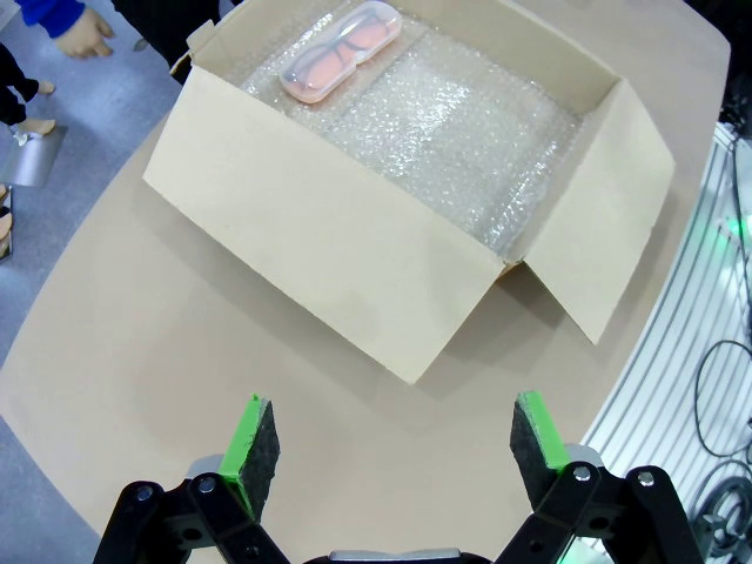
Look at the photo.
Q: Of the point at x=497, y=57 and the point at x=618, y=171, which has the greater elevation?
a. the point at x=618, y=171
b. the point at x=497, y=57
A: a.
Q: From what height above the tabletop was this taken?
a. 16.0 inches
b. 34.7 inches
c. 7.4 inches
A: a.
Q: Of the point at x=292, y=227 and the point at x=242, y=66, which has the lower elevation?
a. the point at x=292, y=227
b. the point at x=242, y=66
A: b.
